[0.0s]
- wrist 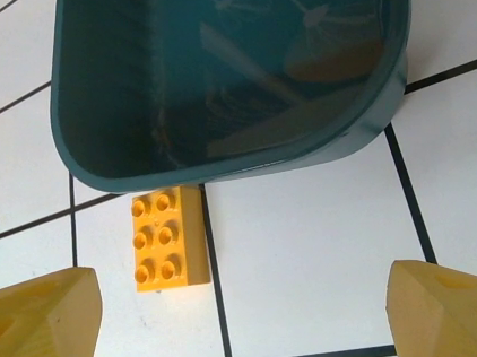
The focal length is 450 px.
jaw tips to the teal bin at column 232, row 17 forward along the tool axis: 0.183 meters
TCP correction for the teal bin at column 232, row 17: 0.002 meters left / 0.014 meters up
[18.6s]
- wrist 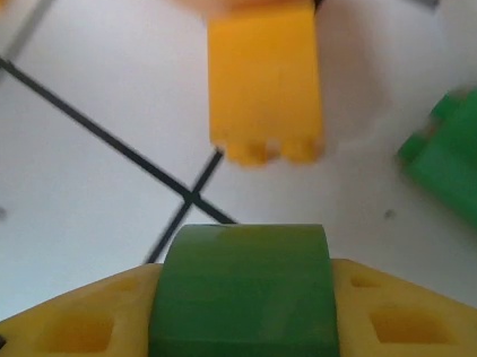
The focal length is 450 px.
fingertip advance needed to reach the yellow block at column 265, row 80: 0.050 meters
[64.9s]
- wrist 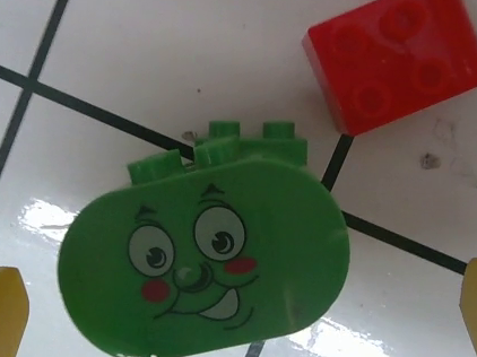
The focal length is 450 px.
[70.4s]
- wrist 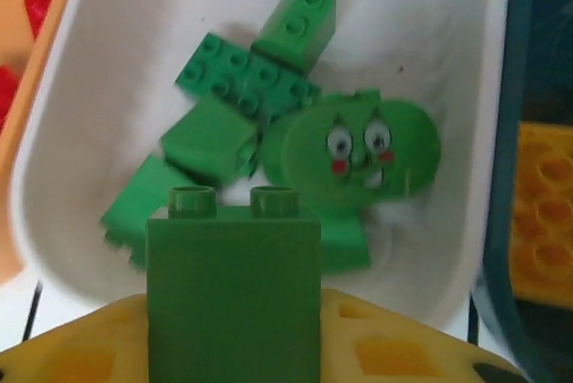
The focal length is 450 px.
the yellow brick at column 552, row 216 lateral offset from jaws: 0.118 meters right
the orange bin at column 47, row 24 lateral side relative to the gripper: Left
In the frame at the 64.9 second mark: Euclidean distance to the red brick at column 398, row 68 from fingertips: 0.069 meters
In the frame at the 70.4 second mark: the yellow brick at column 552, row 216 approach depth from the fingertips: 0.068 meters
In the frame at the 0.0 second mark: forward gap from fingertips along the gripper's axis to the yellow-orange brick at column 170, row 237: 0.099 meters
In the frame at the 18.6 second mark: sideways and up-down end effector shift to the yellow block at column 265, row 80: 0.007 meters right / 0.027 meters up
